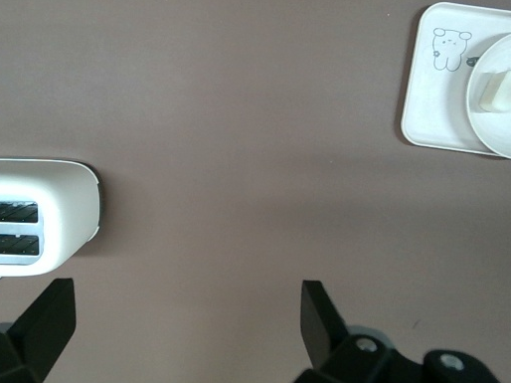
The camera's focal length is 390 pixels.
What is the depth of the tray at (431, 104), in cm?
59.9
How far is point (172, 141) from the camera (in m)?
0.620
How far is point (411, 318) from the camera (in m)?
0.648
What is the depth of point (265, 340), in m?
0.656
